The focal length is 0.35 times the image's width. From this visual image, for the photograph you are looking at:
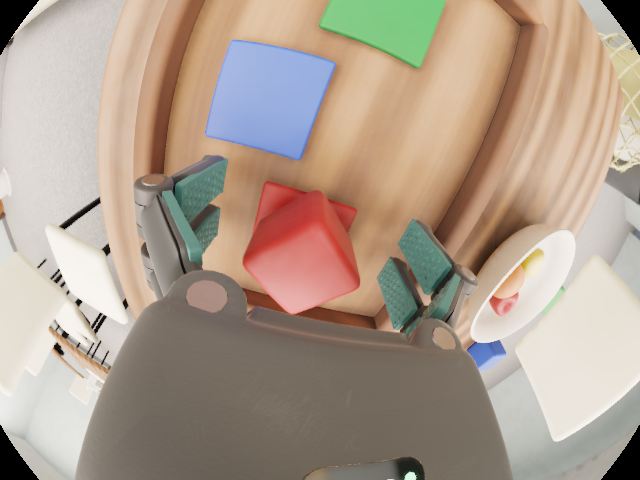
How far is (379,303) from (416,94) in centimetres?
16.6

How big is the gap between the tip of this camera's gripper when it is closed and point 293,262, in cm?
3.4

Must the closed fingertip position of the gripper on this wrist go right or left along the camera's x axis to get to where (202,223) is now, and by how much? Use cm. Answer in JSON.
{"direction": "left", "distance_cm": 5.6}

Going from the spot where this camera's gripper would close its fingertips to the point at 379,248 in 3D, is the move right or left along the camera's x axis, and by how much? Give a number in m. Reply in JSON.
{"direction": "right", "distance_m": 0.047}

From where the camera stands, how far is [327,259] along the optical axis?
3.95 inches

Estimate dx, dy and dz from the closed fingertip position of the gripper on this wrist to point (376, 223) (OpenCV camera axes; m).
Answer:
(0.042, -0.003, 0.016)

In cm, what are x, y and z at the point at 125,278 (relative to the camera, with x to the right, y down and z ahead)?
(-23.1, 4.6, 19.0)

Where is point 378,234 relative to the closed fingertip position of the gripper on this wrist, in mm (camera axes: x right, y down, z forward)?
(45, 4, 21)

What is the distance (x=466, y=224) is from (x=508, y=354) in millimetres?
3919

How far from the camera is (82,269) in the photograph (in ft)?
1.70

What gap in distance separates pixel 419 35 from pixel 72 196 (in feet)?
6.29

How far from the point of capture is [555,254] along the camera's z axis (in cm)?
14.7

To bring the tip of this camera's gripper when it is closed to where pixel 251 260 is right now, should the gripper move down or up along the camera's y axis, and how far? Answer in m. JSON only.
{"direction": "down", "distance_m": 0.018}

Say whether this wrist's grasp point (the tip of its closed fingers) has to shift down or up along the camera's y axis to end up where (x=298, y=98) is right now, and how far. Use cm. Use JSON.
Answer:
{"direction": "up", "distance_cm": 6.5}

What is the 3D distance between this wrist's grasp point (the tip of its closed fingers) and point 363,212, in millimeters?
36

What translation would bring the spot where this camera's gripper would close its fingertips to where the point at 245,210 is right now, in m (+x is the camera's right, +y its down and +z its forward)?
(-0.044, -0.011, 0.010)

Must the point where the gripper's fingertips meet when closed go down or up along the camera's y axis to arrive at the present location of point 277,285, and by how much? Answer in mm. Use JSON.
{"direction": "down", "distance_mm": 31}

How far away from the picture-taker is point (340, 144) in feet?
0.39

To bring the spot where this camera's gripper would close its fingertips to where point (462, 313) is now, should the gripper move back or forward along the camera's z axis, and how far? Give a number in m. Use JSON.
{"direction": "forward", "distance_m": 0.099}

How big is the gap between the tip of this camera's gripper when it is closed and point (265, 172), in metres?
0.04
